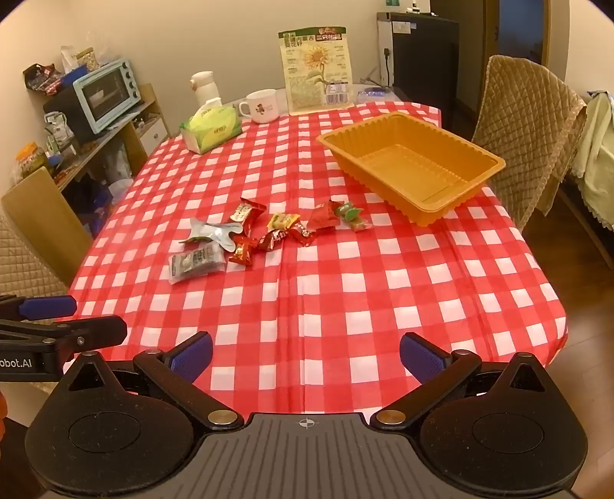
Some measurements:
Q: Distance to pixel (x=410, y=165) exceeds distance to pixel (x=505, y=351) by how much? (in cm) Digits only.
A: 24.1
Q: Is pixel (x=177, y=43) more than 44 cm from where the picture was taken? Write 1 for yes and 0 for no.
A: 1
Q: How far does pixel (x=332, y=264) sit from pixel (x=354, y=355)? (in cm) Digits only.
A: 12.7
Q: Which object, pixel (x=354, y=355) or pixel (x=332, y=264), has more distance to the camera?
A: pixel (x=332, y=264)
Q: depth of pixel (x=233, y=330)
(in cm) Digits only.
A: 33.0
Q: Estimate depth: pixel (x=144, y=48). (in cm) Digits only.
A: 99.9
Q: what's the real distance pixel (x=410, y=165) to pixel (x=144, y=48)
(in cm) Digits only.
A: 149.2
